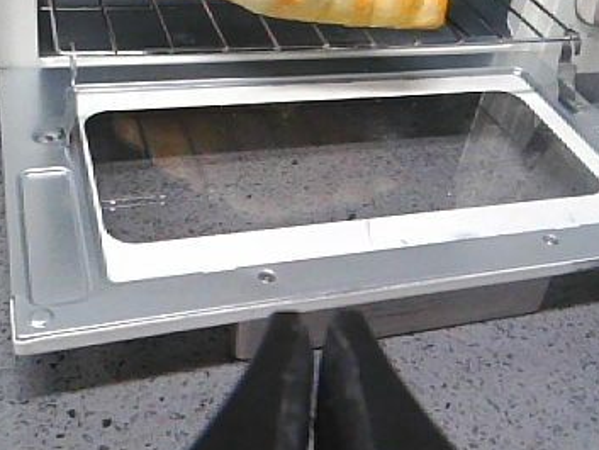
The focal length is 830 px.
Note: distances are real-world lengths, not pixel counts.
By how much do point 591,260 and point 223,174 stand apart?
17.6 cm

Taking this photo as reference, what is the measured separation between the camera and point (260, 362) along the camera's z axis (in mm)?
97

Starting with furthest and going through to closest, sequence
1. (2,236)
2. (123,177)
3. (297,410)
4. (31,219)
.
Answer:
(123,177) > (2,236) > (31,219) > (297,410)

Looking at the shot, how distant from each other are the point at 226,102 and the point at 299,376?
31.1 centimetres

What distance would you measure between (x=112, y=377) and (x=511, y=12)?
0.965 ft

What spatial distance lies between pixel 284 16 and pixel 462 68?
13.2 cm

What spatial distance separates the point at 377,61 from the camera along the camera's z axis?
430 mm

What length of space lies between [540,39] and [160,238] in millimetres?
227

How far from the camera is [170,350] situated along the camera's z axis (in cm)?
31.8

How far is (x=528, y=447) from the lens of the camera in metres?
0.30

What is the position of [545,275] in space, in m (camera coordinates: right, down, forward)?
(0.096, 0.020, 0.328)

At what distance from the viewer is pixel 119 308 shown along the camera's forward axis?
28.2cm

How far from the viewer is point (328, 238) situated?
32.2 cm

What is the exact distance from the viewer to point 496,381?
322 millimetres

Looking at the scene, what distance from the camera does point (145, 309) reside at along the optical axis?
0.28 meters

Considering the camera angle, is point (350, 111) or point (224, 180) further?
point (350, 111)

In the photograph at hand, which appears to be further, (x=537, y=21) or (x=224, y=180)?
(x=537, y=21)

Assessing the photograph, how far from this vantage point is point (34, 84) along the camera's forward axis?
0.38 metres

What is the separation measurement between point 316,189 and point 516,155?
11.1 centimetres

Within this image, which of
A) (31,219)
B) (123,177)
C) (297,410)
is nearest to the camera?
(297,410)

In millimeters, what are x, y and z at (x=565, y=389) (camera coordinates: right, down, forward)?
(100, 61, 323)

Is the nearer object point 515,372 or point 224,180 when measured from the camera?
point 515,372

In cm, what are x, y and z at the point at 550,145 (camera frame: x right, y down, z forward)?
(12.4, -3.9, 40.9)
